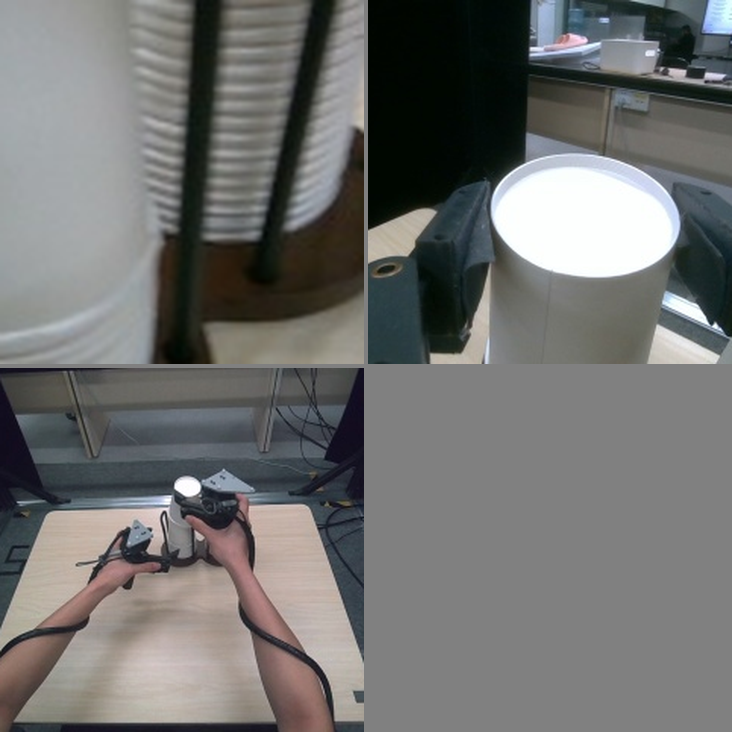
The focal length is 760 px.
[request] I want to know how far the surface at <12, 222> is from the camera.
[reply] 12.7 cm
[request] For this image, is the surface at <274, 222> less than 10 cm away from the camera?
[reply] no
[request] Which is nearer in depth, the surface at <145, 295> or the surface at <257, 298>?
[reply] the surface at <145, 295>
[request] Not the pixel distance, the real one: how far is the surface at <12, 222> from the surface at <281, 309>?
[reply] 11.3 cm
